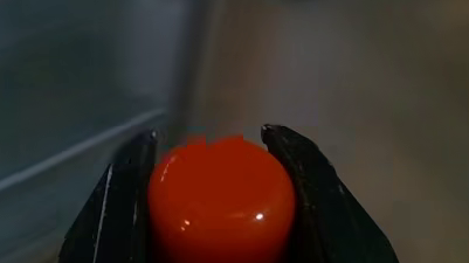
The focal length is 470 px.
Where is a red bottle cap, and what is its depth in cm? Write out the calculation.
Pixel: (221, 199)
Endpoints: (153, 243), (287, 243)
Size in the image = 287 - 153 = 134 px
Actual size ≈ 2.1 cm
Distance from the camera = focal length × actual size / size in the image = 470 × 2.1 / 134 = 7.4 cm
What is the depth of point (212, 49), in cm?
50.0
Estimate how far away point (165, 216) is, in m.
0.074
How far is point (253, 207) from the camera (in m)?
0.072
